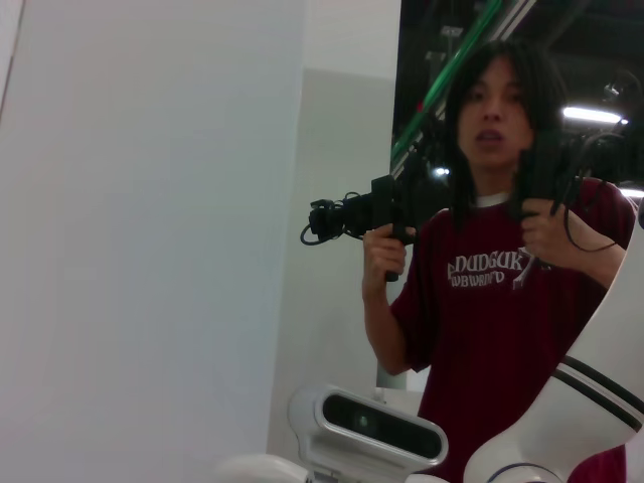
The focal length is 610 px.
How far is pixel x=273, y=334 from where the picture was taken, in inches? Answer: 30.7 in
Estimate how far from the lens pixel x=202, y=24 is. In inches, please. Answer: 33.6 in
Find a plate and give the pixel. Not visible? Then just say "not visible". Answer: not visible
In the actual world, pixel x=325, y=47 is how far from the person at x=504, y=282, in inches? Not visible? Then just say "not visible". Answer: 51.4 in
